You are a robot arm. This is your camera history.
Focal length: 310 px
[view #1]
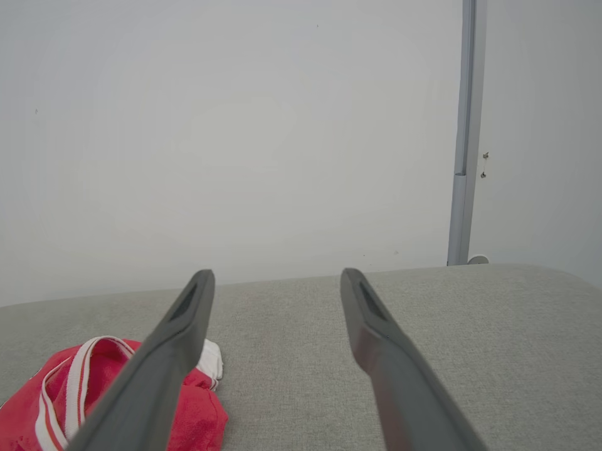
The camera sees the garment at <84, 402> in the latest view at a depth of 21.1 cm.
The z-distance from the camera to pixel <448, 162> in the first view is 60.2 cm.
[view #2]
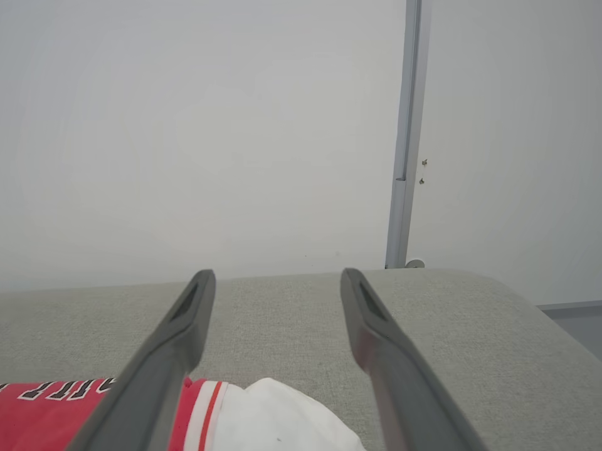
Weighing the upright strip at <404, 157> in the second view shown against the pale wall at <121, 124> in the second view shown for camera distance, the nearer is the pale wall.
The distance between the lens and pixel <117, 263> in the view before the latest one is 66.2 cm.
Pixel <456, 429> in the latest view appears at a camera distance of 5.8 cm.
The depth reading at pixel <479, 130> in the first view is 61.7 cm.
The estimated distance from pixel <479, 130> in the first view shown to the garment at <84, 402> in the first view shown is 71.3 cm.
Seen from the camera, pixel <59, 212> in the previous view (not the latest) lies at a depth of 61.6 cm.
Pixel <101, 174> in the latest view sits 53.2 cm from the camera.
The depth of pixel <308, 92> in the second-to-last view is 54.8 cm.
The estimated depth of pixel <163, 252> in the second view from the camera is 60.2 cm.
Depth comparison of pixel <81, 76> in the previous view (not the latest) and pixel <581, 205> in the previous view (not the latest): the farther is pixel <581, 205> in the previous view (not the latest).
